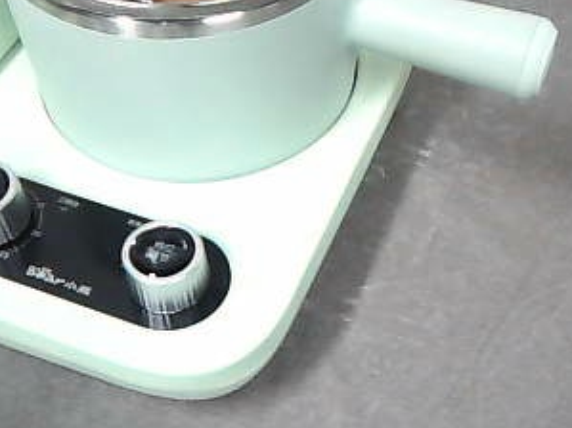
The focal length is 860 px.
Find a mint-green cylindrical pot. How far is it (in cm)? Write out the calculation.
Position in the image: (207, 88)
Edge pixels: (20, 29), (553, 29)
Span in the image = 553 - 20 = 533 px
True span ≈ 21.2 cm
Depth = focal length · true span / span in the image = 860 · 21.2 / 533 = 34.2 cm
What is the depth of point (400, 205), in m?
0.444
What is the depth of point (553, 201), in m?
0.444
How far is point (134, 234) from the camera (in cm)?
34.3
